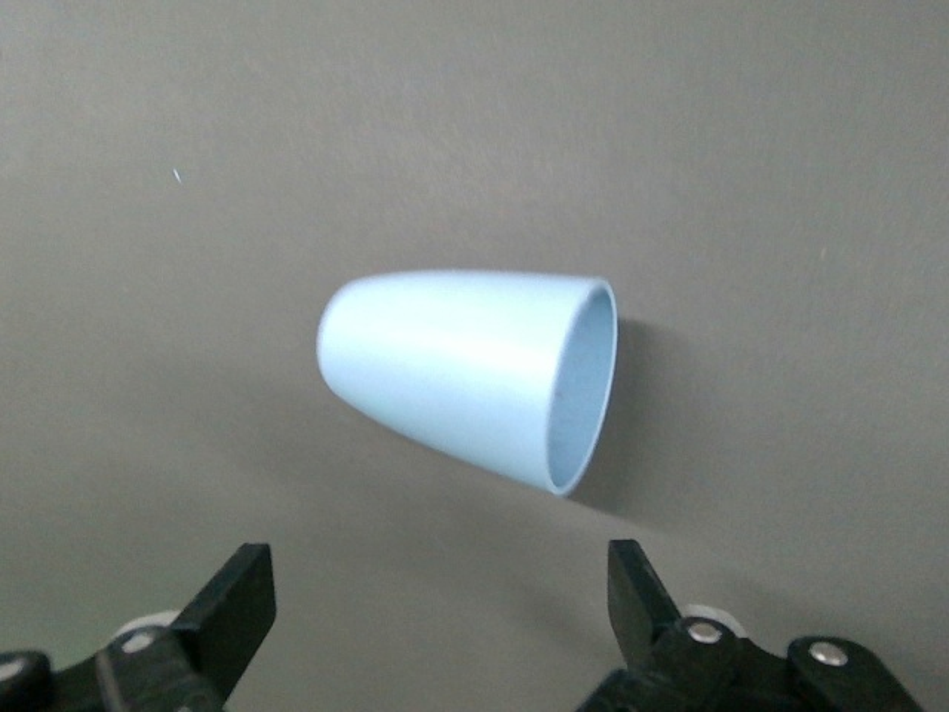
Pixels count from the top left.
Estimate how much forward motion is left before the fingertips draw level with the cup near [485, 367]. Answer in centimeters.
3.8
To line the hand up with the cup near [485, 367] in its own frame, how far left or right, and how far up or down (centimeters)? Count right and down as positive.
[1.2, -5.7]
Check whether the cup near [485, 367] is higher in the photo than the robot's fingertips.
yes
